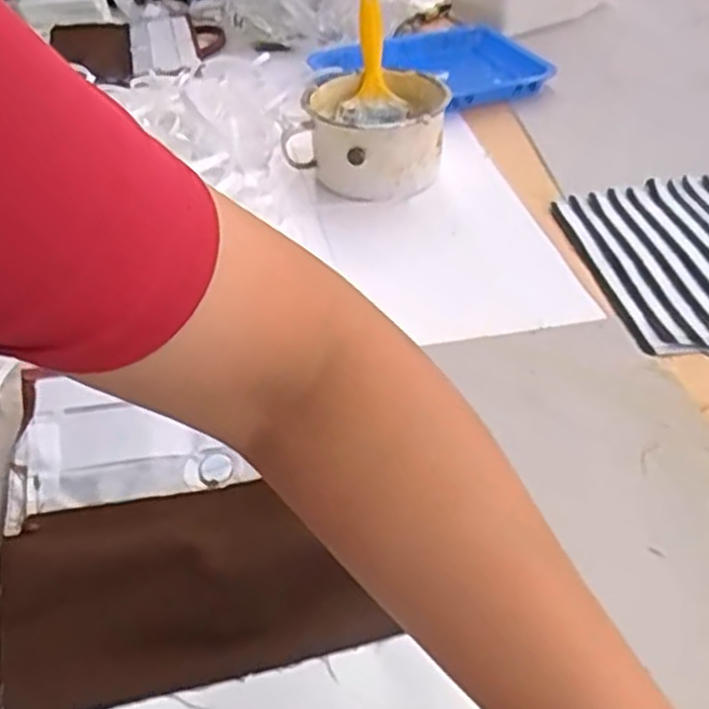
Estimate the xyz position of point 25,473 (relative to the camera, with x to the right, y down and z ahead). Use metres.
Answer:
(-0.195, 0.070, 0.455)

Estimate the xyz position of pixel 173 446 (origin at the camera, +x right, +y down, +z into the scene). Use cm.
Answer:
(-11.4, 5.8, 48.5)

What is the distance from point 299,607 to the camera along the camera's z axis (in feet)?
1.377

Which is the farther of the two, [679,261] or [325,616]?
[679,261]

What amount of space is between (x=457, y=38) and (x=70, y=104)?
3.407 feet

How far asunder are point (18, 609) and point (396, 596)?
23.9 centimetres

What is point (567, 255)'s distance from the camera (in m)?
0.745

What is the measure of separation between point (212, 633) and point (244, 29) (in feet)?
3.199

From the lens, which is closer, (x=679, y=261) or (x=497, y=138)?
(x=679, y=261)

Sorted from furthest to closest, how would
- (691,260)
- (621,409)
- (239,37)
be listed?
(239,37) → (691,260) → (621,409)

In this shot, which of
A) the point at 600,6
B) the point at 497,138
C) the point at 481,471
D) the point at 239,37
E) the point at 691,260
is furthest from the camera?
the point at 600,6

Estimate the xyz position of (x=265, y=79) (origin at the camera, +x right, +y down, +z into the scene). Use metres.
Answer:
(-0.129, -0.400, 1.108)

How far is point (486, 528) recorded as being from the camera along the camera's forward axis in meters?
0.255

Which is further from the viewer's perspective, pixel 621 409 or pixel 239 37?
pixel 239 37

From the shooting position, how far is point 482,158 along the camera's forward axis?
88.9 centimetres

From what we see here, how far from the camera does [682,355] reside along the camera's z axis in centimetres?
61.3

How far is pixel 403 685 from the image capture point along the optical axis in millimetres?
403

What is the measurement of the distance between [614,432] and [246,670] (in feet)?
0.991

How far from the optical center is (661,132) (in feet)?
3.855

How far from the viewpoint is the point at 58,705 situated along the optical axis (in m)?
0.392

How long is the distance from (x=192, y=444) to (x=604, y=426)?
0.290 m

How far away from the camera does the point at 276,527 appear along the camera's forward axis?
445 millimetres

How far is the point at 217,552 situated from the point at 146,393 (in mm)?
179
